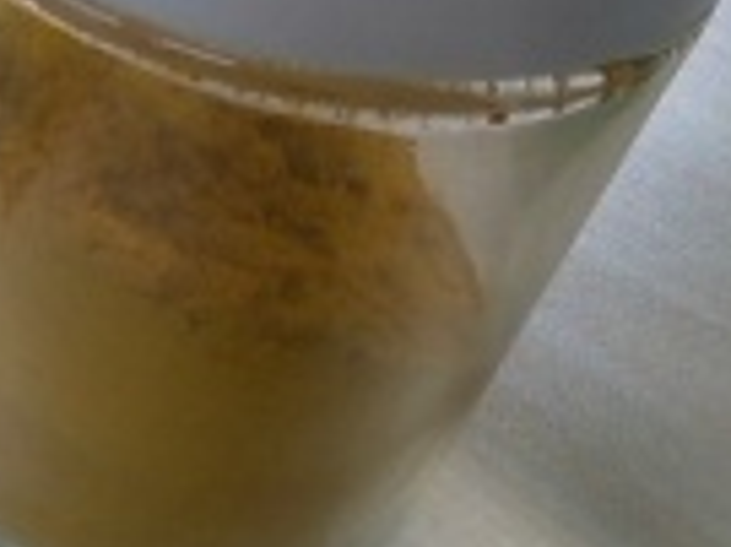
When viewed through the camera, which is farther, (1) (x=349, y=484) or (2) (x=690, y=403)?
(2) (x=690, y=403)

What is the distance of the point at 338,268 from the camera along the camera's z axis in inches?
2.96

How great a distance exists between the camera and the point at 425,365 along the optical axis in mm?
87

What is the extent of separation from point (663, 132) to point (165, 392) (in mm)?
117

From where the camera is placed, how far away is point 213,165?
6.8 cm

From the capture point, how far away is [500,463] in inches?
5.32

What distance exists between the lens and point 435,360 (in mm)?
87

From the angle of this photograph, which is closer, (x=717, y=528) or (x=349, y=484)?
(x=349, y=484)

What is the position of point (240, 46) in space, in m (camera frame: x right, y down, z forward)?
(-0.007, -0.012, 0.062)

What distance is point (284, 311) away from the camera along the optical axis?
7.7cm

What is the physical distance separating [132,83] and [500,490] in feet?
0.263

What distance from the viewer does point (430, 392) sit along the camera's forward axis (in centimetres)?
9.1

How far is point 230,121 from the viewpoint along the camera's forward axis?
66 millimetres

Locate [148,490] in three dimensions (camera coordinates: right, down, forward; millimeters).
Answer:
(-17, 17, 92)

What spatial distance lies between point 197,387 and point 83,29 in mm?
29

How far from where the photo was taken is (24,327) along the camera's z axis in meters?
0.083

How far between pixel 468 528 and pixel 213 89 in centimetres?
7.6

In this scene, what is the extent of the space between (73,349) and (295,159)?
0.083ft

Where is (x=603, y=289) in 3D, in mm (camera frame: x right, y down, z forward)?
(29, 2, 157)
